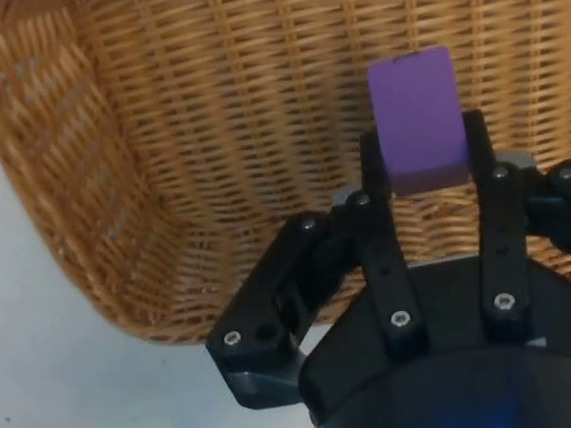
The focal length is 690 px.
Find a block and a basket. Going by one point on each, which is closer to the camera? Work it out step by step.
Block: at (416, 119), depth ≈ 20.6 cm
Basket: at (186, 131), depth ≈ 31.9 cm
Compare the depths: 20.6 < 31.9
Closer to the camera: block
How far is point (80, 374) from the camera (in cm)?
44.8
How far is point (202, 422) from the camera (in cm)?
47.4
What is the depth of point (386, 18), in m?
0.286
